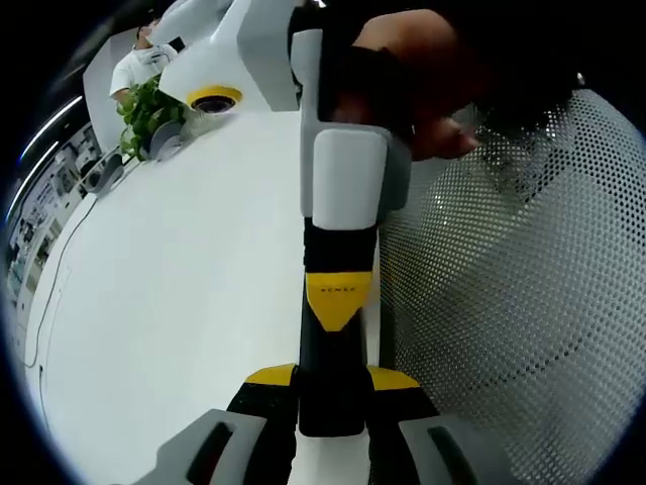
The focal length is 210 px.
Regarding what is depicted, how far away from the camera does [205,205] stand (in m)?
0.22

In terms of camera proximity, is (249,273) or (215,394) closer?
(215,394)

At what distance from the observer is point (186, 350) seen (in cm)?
12.1

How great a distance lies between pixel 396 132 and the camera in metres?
0.05

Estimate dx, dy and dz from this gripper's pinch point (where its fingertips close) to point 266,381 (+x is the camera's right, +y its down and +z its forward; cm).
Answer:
(-2.8, 0.4, -4.3)

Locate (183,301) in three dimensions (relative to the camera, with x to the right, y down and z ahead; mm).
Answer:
(-126, 35, 144)

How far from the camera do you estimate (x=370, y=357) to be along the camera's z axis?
12.3 cm

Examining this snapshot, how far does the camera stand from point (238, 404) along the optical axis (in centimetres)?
6.3

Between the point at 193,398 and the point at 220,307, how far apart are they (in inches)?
2.93

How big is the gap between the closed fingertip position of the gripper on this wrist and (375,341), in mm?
31

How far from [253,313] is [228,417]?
92mm

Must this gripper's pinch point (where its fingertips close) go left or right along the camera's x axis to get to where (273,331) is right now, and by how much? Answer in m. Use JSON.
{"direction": "left", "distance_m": 0.038}

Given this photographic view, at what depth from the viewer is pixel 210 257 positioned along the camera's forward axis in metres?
0.17

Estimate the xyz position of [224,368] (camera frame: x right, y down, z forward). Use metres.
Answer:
(-0.073, 0.073, 0.116)

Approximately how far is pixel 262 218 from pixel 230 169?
13.8cm

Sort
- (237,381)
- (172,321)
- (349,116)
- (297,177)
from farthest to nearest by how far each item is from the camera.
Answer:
1. (297,177)
2. (172,321)
3. (237,381)
4. (349,116)

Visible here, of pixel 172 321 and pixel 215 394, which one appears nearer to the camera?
pixel 215 394

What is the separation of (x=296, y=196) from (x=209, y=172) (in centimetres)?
17.1

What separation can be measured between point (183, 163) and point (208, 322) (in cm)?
34.8

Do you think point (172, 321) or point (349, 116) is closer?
point (349, 116)

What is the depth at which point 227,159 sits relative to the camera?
28.6 centimetres

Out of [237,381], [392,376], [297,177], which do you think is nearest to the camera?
[392,376]

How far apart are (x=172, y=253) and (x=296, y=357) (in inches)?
6.57

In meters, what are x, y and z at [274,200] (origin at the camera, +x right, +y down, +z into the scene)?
(-0.063, -0.062, 0.213)

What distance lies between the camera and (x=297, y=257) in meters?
0.17

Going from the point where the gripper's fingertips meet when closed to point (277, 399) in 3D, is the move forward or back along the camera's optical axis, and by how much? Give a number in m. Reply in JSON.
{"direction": "back", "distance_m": 0.054}

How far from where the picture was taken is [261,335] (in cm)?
13.2
